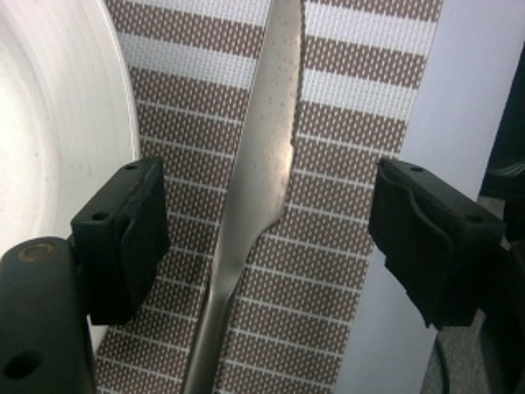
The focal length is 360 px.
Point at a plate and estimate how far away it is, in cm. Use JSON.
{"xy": [18, 127], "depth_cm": 13.0}
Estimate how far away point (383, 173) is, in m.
0.096
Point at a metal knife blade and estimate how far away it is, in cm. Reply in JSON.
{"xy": [253, 210], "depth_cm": 13.2}
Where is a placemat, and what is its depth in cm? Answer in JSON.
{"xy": [189, 40], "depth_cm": 13.0}
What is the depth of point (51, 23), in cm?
10.5
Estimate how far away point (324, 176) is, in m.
0.131
